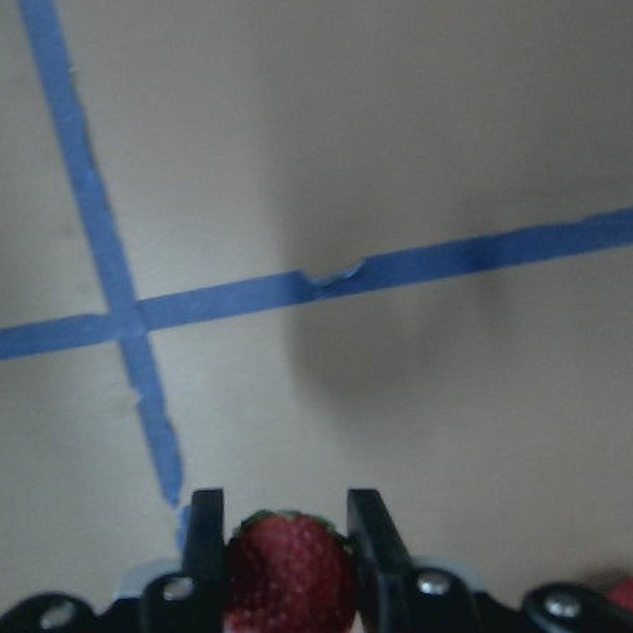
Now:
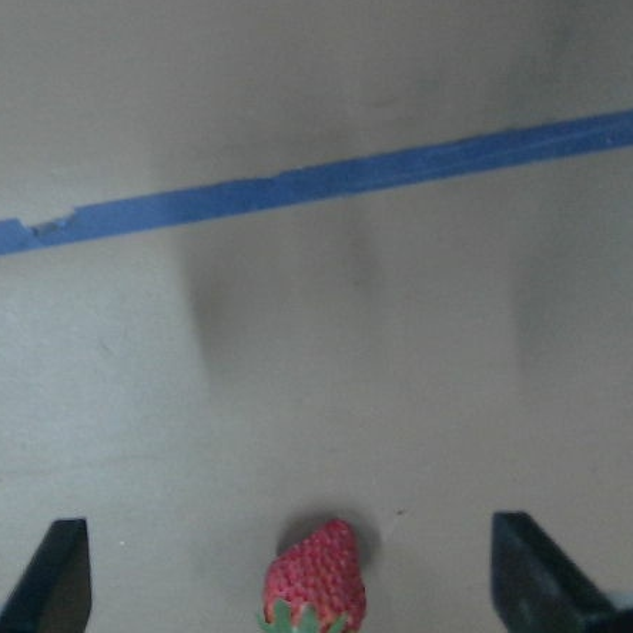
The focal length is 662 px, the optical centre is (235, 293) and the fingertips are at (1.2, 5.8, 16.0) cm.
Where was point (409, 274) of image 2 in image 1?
out of view
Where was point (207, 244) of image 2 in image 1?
[505, 292]
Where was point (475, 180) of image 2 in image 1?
out of view
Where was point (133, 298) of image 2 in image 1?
[423, 348]
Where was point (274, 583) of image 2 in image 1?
out of view
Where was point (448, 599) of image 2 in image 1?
out of view
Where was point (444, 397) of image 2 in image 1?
out of view
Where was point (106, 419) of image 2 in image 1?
[388, 467]
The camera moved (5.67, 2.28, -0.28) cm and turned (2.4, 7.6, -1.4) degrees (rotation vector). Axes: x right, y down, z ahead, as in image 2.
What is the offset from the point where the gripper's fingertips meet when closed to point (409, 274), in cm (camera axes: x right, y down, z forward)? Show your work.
Same point in image 1: out of view, so can't triangulate
Estimated depth ≈ 19.2 cm
Right of the camera = (x − centre x) × depth / focal length = (409 − 235) × 19.2 / 662 = 5.0 cm
Down from the camera = (y − centre y) × depth / focal length = (274 − 293) × 19.2 / 662 = -0.6 cm
Offset = (right, down, depth) − fingertips = (5.0, -0.6, 19.2) − (1.2, 5.8, 16.0) = (3.8, -6.4, 3.2) cm
Is that point where the fingertips would close? no
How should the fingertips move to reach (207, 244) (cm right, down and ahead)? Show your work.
Same point in image 1: (505, 292)
Lens distortion: small
Corrected for the turn = (505, 292) rotated by (-2.4, -7.6, 1.4) degrees = (407, 325)
Parallax in x = 407 − 207 = 200 px
Pixels from centre = 407 − 235 = 172 px
Depth = (focal length × move right − pixels from centre × move ahead) / parallax = (662 × 5.67 − 172 × (-0.28)) / 200 = (3753.54 − (-48.16)) / 200 = 3801.7 / 200 = 19.0 cm
Right of the camera = (x − centre x) × depth / focal length = (207 − 235) × 19.0 / 662 = -0.8 cm
Down from the camera = (y − centre y) × depth / focal length = (244 − 293) × 19.0 / 662 = -1.4 cm
Offset = (right, down, depth) − fingertips = (-0.8, -1.4, 19.0) − (1.2, 5.8, 16.0) = (-2.0, -7.2, 3.0) cm
Is that point where the fingertips would close? no
